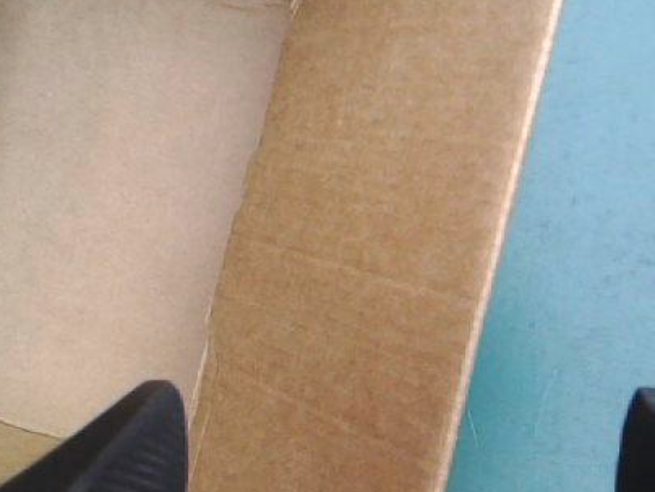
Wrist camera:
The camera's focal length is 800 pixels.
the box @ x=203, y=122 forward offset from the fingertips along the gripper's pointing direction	193 mm
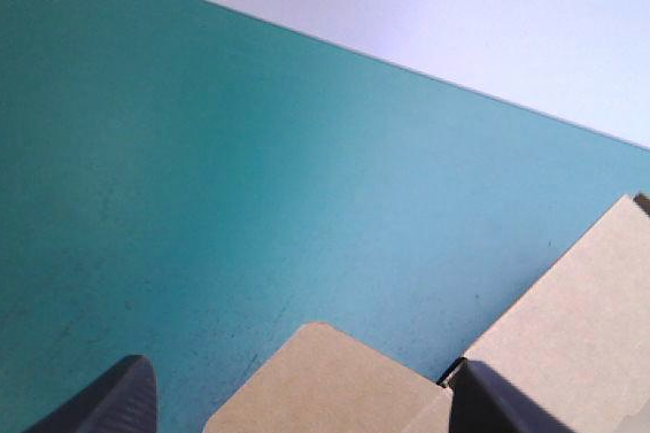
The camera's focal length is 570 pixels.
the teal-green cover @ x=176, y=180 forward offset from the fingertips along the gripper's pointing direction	429 mm
